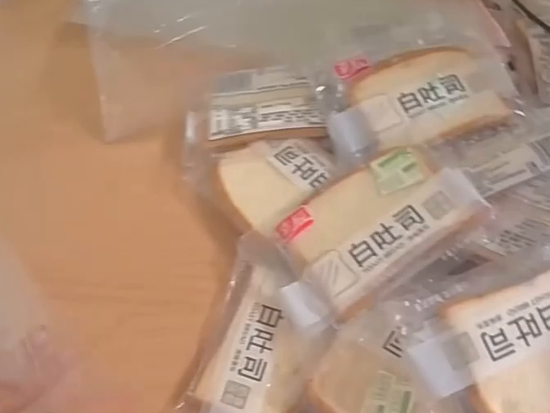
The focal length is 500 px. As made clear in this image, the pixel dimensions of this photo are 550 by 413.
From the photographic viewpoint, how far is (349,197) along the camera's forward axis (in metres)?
0.322

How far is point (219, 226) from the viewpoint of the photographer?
366 millimetres

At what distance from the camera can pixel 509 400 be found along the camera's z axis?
0.697ft

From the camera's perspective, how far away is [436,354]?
23.4cm

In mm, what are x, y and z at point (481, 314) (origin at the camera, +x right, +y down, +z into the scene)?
(106, 53, 237)

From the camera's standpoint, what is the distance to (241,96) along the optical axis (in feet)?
1.301

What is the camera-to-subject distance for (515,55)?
390 mm

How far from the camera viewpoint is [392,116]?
344 millimetres

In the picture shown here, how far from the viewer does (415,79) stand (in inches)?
13.74

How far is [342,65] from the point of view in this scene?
36.4 cm

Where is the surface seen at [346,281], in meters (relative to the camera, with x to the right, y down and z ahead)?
(0.043, 0.044, 0.293)

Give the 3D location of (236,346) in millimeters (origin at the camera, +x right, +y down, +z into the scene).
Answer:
(-25, 89, 312)
